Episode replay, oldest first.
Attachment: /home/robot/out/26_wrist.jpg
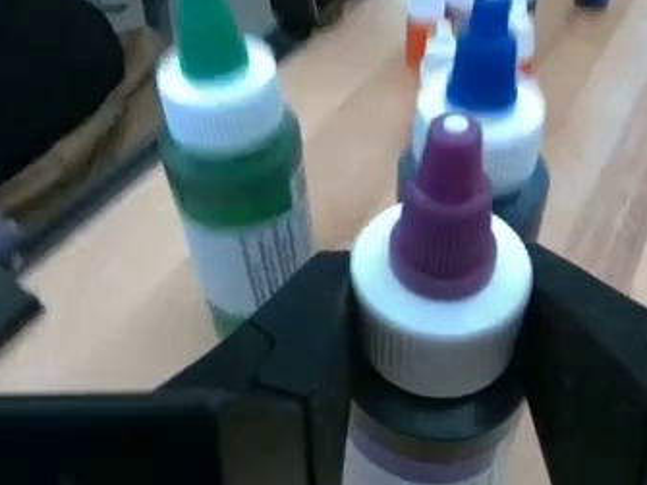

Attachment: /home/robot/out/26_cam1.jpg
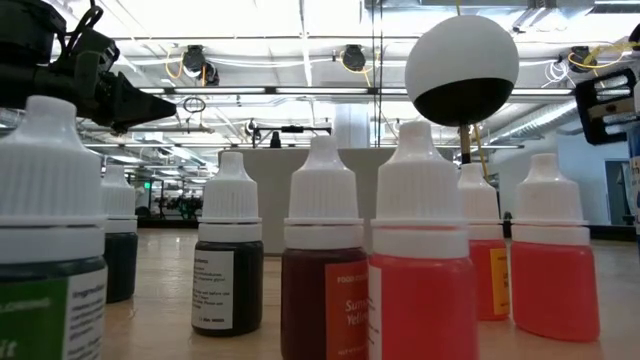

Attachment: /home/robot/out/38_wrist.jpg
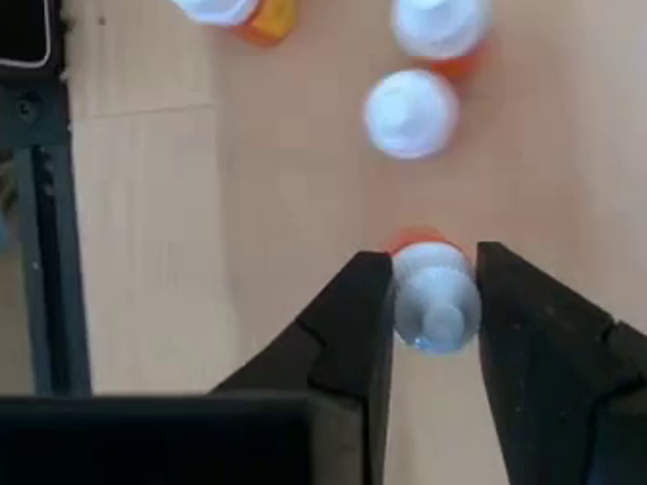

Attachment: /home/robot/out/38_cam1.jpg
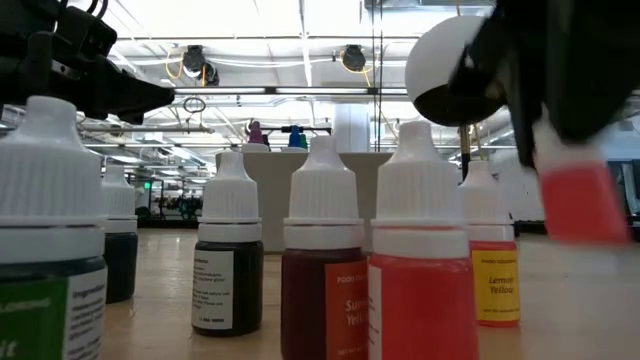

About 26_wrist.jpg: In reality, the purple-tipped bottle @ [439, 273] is 1 cm wide.
